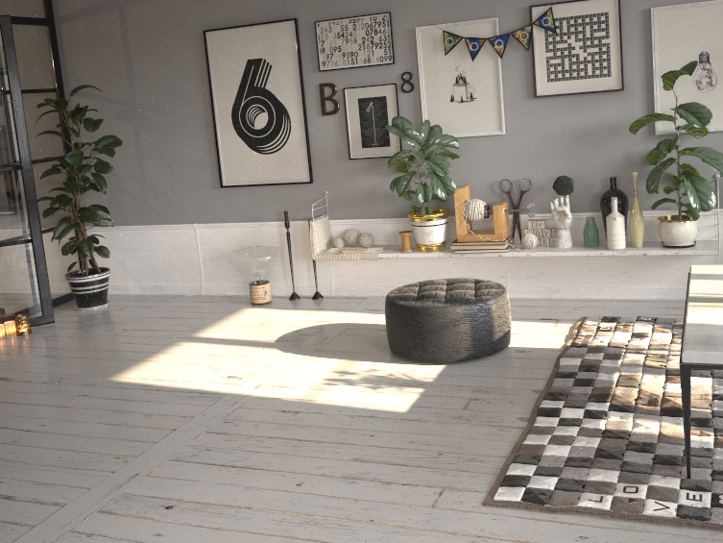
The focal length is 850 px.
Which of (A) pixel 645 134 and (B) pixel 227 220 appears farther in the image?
(B) pixel 227 220

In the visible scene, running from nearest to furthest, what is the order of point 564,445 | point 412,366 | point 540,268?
point 564,445 → point 412,366 → point 540,268

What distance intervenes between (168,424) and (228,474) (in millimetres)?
745

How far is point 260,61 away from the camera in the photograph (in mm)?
6390

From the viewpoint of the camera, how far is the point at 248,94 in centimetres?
650

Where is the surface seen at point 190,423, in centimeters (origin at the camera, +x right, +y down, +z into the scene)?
(-84, 74, 422)

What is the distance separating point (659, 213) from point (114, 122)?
4.37m

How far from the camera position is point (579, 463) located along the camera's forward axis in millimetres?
3377

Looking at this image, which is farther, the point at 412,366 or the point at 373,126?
the point at 373,126

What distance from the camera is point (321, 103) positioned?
20.7 ft

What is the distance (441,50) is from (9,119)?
319 centimetres

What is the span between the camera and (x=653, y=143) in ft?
18.1

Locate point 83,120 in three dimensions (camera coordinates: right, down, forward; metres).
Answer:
(-2.22, -1.20, 6.67)

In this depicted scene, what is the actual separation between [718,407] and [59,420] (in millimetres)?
3203

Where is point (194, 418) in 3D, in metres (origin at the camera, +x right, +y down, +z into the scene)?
(-0.83, 0.73, 4.28)

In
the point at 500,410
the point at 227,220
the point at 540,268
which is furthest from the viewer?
the point at 227,220

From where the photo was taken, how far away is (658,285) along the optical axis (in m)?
5.70

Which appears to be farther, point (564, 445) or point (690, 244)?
point (690, 244)

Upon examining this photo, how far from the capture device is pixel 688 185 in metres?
5.13

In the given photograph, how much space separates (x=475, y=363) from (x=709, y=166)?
2.09 meters

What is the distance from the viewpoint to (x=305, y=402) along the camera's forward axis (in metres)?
4.37

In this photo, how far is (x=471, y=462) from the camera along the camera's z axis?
3524 mm

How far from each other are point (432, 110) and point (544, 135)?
0.81 m
